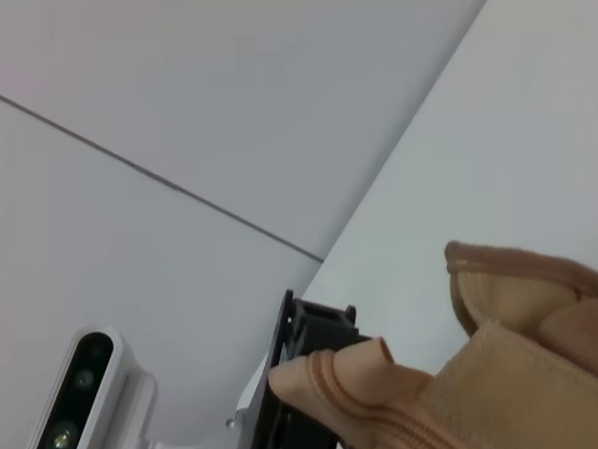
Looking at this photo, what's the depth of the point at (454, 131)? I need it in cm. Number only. 68.4
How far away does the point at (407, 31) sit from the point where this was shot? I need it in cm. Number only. 72.3
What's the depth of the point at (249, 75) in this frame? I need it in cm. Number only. 69.1
